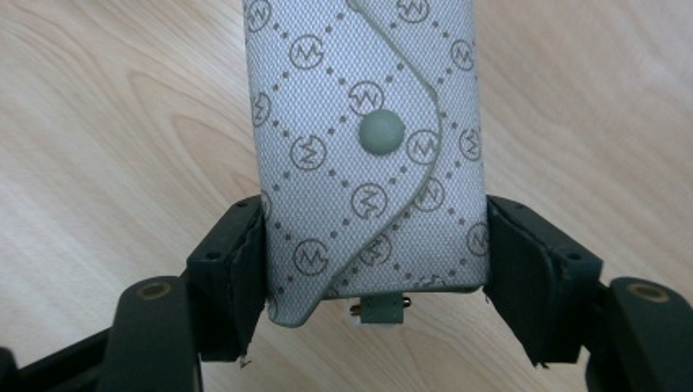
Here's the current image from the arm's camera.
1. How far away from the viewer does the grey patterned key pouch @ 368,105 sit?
8.1cm
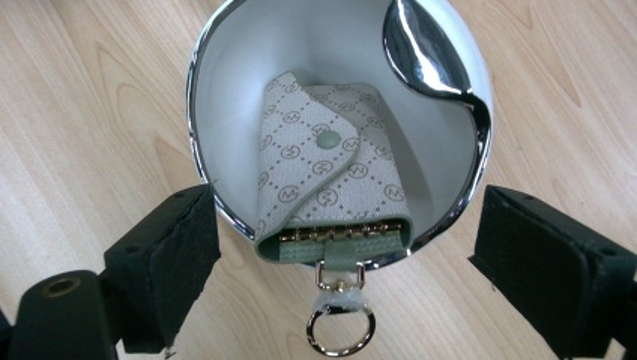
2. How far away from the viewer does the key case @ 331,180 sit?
13.4cm
